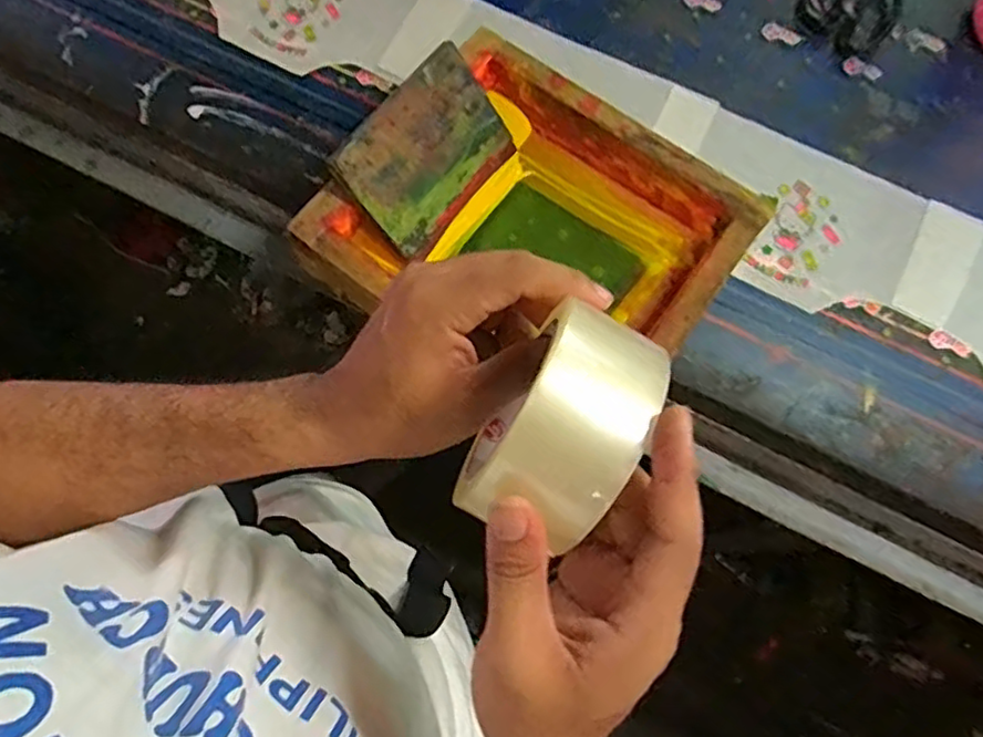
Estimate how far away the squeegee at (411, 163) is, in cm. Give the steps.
Edges: (485, 91), (364, 213)
True size ≈ 13.4 cm
Apparent size = √((485 - 364)² + (213 - 91)²) = 172 px
Focal length ≈ 690 px
Depth = focal length · true size / apparent size = 690 · 13.4 / 172 = 53.8 cm
